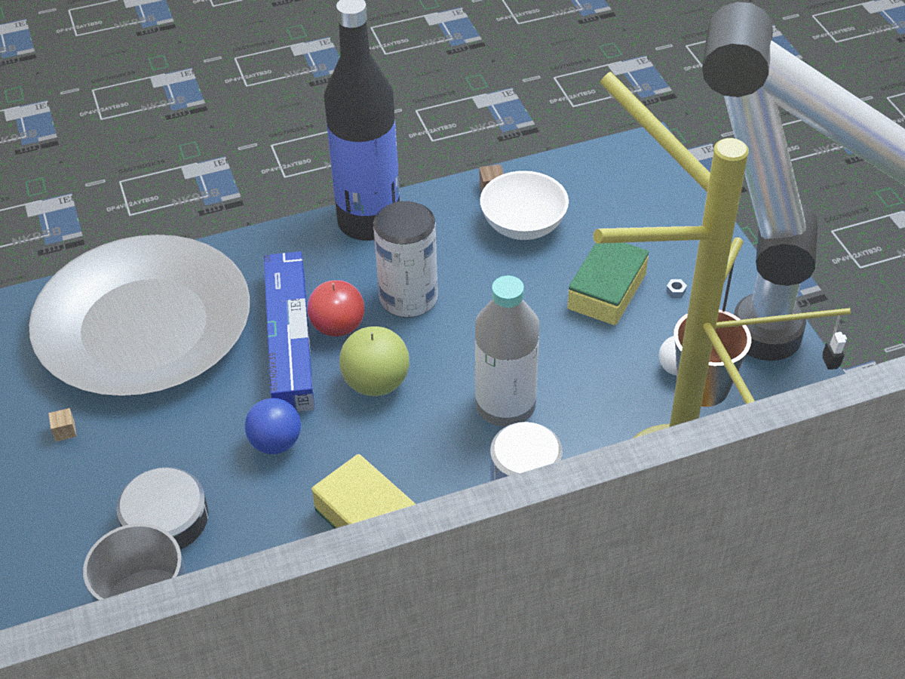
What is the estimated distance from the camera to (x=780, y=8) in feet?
10.925

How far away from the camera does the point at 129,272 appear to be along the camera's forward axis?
1592mm

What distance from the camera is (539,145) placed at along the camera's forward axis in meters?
3.010

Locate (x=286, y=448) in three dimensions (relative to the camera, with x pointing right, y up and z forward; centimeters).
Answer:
(-16.7, -11.0, 140.4)

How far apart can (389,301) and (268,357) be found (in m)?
0.147

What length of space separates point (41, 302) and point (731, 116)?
775 millimetres

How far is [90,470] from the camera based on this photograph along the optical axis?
1.415m

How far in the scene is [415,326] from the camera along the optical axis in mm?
1540

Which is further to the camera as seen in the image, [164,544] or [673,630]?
[164,544]

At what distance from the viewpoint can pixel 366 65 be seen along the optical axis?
147.5cm

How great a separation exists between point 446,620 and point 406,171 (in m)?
2.277

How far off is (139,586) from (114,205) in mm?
1717

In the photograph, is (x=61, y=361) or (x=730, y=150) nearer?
(x=730, y=150)

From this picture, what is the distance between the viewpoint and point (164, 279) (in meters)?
1.589

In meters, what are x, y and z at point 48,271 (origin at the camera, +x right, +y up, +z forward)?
(-0.808, 0.137, 2.777)

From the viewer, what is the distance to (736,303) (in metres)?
1.555

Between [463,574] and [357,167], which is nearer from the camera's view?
[463,574]
